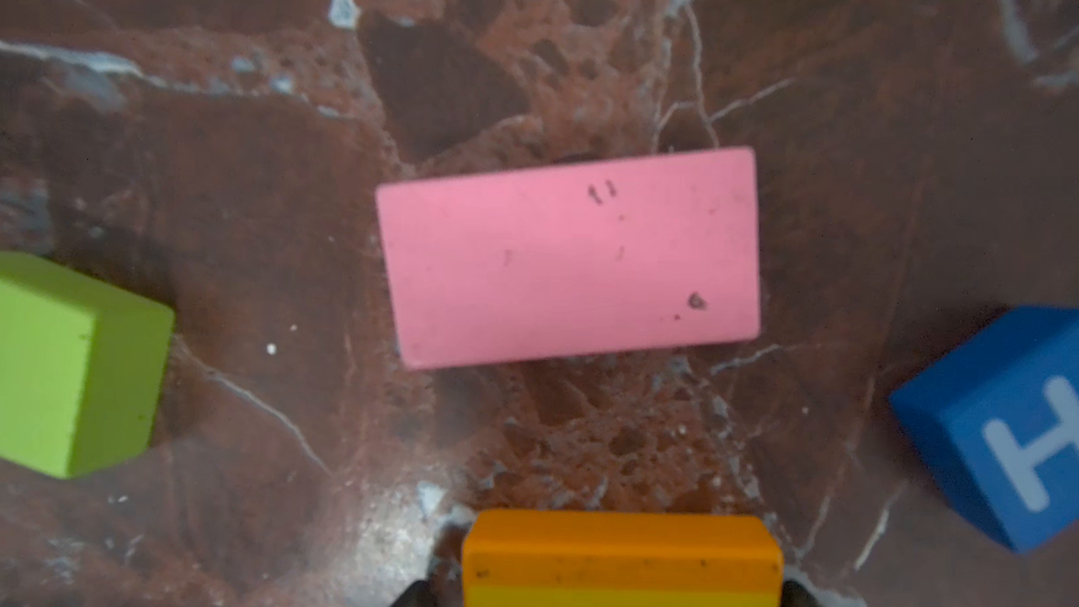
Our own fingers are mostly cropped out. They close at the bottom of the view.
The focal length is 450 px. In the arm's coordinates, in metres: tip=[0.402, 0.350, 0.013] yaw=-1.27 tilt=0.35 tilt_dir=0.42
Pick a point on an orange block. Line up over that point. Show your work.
Orange block: at (619, 606)
Where the gripper would land: (594, 600)
Offset right in the image ≈ 0.005 m
Offset up in the image ≈ 0.007 m
Image right, in the arm's axes = (cos(yaw), sin(yaw)) = (cos(-1.27), sin(-1.27)) = (0.296, -0.955)
Image up, in the arm's axes = (-sin(yaw), cos(yaw)) = (0.955, 0.296)
Move = offset right × image right + offset up × image up = 0.005 × (0.296, -0.955) + 0.007 × (0.955, 0.296) = (0.008, -0.003) m
Target = tip + move = (0.402, 0.350) + (0.008, -0.003) = (0.410, 0.347) m
Length of the move = √(0.008² + (-0.003)²) = 0.009 m
Lined up already (within 0.02 m)? 0.009 < 0.02, so yes
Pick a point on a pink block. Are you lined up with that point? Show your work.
Pink block: at (570, 256)
Where the gripper would land: (594, 600)
Offset right in the image ≈ -0.003 m
Offset up in the image ≈ 0.066 m
Image right, in the arm's axes = (cos(yaw), sin(yaw)) = (cos(-1.27), sin(-1.27)) = (0.296, -0.955)
Image up, in the arm's axes = (-sin(yaw), cos(yaw)) = (0.955, 0.296)
Move = offset right × image right + offset up × image up = -0.003 × (0.296, -0.955) + 0.066 × (0.955, 0.296) = (0.062, 0.022) m
Target = tip + move = (0.402, 0.350) + (0.062, 0.022) = (0.464, 0.372) m
Length of the move = √(0.062² + 0.022²) = 0.066 m
Lined up (within 0.02 m)? 0.066 ≥ 0.02, so no
